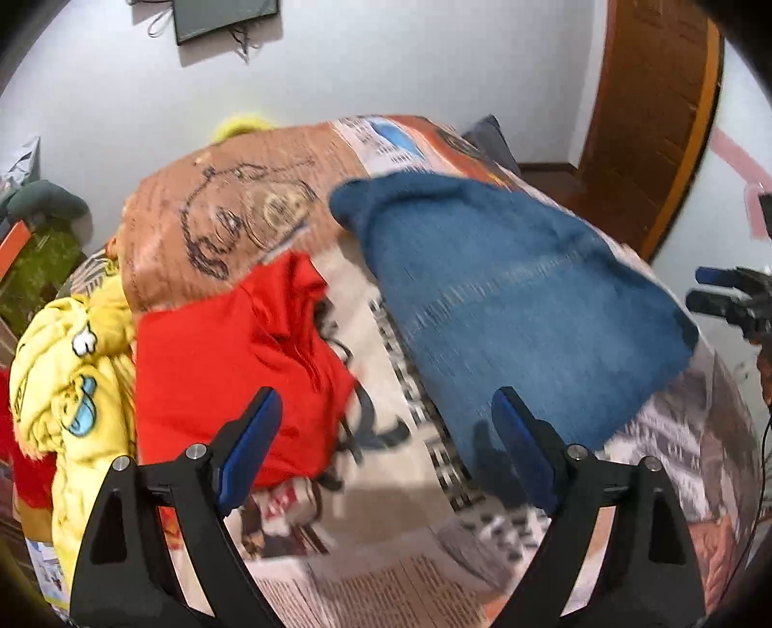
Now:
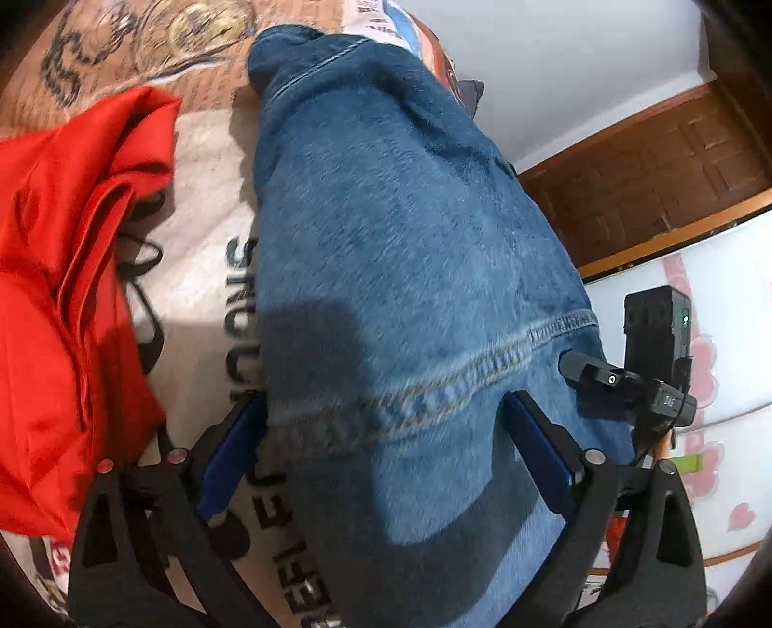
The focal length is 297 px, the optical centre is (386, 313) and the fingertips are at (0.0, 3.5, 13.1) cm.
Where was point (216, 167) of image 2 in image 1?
[345, 277]
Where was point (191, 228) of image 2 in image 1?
[347, 307]
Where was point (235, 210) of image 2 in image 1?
[364, 291]
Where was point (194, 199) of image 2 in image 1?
[341, 296]
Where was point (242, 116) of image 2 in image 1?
[345, 246]
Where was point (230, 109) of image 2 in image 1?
[336, 245]
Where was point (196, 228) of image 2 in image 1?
[349, 306]
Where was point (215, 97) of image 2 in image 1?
[323, 243]
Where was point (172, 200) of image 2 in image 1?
[330, 302]
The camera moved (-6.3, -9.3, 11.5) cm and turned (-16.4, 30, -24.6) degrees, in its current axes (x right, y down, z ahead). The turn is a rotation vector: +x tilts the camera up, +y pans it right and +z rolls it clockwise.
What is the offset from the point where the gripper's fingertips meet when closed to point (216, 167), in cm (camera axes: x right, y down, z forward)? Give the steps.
Match in image 1: (345, 277)
Lens distortion: too large to triangulate
Depth by eye ~ 13.1 cm
Right of the camera ~ -9.4 cm
Down from the camera ~ -8.1 cm
From the fingertips = (right, down, depth) - fingertips = (-9.4, -8.1, 13.1) - (0.0, 3.5, 13.1) = (-9.4, -11.6, 0.0) cm
Between the fingers? no
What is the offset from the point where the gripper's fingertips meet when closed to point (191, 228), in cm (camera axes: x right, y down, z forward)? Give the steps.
Match in image 1: (347, 307)
Lens distortion: too large to triangulate
Depth by eye ~ 11.8 cm
Right of the camera ~ -9.5 cm
Down from the camera ~ -4.1 cm
From the fingertips = (right, down, depth) - fingertips = (-9.5, -4.1, 11.8) - (0.0, 3.5, 13.1) = (-9.5, -7.6, -1.3) cm
Between the fingers? no
